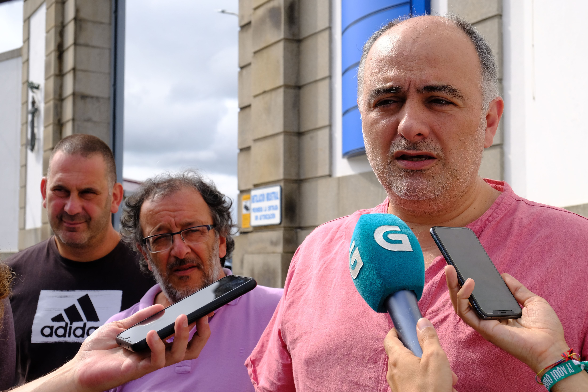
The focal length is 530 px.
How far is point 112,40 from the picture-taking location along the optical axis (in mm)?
10156

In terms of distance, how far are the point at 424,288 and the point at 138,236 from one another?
1789 millimetres

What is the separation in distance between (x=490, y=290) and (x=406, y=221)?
519 millimetres

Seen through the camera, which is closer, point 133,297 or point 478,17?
point 133,297

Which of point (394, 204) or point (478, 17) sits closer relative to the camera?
point (394, 204)

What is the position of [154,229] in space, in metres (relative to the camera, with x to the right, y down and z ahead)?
(-0.69, 0.17, 2.65)

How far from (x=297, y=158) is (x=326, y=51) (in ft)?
4.08

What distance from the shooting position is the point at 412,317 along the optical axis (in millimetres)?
1089

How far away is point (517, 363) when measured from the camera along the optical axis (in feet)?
4.09

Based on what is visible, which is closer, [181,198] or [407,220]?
[407,220]

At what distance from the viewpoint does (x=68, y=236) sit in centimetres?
321

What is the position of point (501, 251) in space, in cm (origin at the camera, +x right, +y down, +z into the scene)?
(55, 15, 141)

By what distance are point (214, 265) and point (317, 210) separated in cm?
325

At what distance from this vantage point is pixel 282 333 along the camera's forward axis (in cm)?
170

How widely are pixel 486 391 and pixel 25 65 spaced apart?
42.6 ft

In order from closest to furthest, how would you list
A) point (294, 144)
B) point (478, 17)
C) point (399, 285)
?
point (399, 285)
point (478, 17)
point (294, 144)

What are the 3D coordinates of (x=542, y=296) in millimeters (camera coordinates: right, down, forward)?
(609, 245, 1308)

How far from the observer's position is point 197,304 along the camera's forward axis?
169 centimetres

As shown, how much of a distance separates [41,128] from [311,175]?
24.5ft

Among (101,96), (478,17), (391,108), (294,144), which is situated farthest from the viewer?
(101,96)

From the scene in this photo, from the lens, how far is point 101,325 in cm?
278

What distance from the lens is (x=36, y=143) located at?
11125 millimetres

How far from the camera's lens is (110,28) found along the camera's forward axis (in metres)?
10.2
